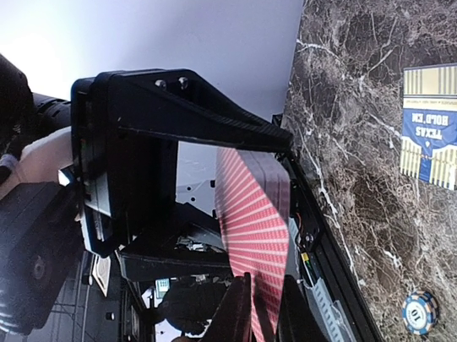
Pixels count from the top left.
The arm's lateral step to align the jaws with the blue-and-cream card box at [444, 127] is 131 millimetres right.
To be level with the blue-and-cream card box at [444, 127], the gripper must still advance 105 millimetres.
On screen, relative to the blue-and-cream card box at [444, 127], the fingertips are lower.
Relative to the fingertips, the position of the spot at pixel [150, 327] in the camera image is lower.
